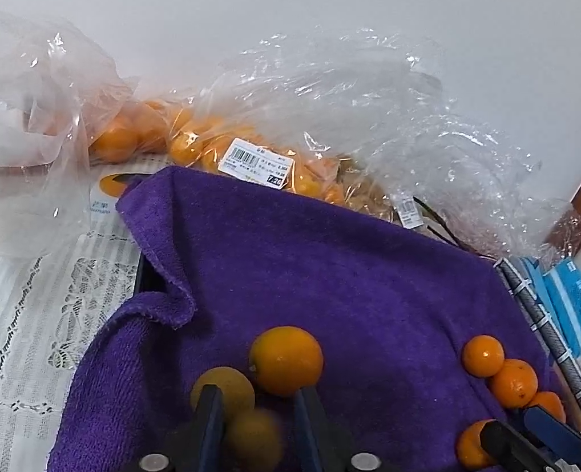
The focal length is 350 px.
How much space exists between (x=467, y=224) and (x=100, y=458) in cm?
42.3

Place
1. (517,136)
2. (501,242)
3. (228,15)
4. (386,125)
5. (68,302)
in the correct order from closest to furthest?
1. (68,302)
2. (228,15)
3. (386,125)
4. (501,242)
5. (517,136)

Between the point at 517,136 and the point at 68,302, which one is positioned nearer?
the point at 68,302

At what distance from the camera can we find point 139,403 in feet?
0.32

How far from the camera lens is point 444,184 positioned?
1.293 ft

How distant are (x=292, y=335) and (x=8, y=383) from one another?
0.13 meters

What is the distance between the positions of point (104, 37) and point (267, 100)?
185 millimetres

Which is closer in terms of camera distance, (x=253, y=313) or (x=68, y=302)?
(x=68, y=302)

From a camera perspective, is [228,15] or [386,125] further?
[386,125]

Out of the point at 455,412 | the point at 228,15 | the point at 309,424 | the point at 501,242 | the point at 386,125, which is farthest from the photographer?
the point at 501,242

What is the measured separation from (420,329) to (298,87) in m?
0.26

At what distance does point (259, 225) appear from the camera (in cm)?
23.9

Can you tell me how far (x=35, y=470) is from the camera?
3.33 inches

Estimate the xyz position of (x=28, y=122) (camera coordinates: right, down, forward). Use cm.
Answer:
(-14.7, -7.6, 15.6)

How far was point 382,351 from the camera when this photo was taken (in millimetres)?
208

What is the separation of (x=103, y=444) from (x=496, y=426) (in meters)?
0.18

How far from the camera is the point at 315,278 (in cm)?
23.8

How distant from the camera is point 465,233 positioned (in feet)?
1.21

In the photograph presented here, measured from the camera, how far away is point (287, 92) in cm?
34.0

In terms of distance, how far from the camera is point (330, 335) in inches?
7.91

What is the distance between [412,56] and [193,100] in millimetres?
251

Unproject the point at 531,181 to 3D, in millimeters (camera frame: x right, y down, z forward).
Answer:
(413, -116, 500)

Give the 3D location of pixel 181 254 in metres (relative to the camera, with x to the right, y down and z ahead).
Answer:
(-0.063, 0.010, 0.197)
